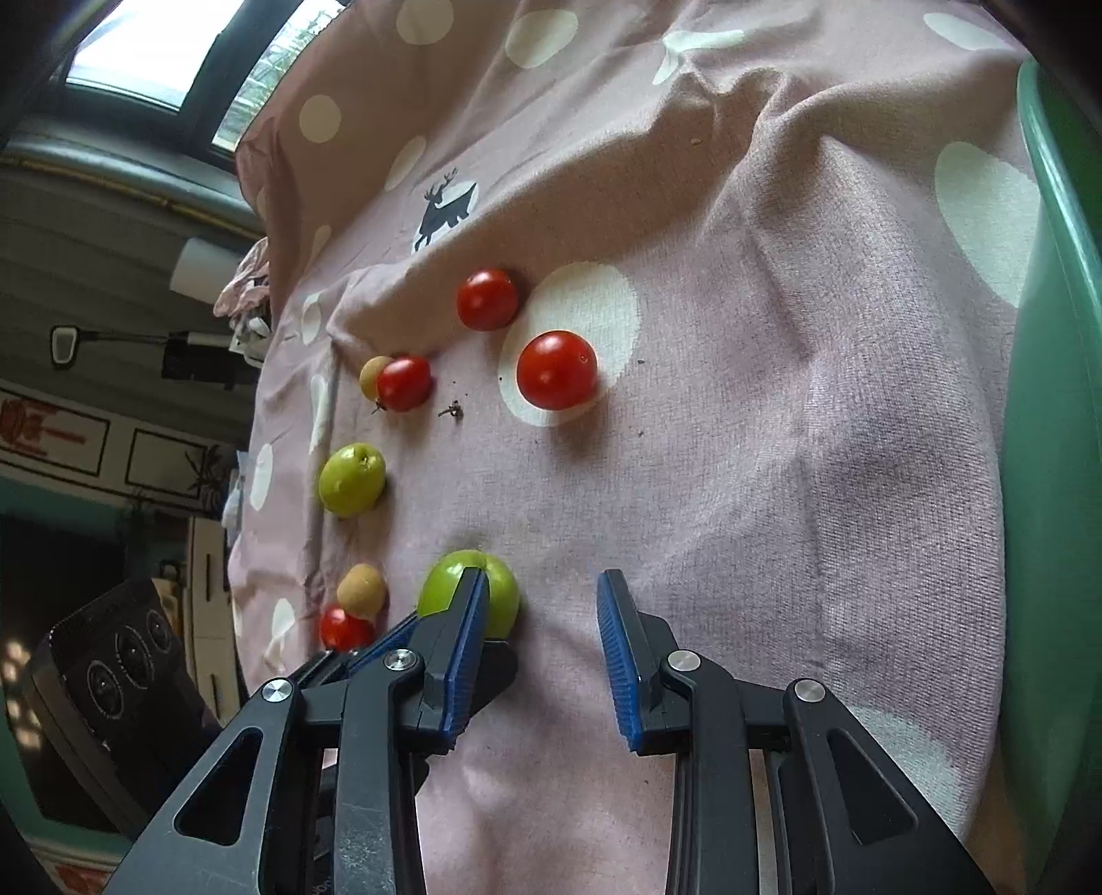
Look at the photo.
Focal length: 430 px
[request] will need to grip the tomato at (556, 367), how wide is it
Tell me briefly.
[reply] About 2.8 centimeters, judging by the image.
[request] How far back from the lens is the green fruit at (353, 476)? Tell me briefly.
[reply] About 19.9 centimeters.
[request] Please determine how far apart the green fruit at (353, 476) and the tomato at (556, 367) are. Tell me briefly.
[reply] I'd say 12.5 centimeters.
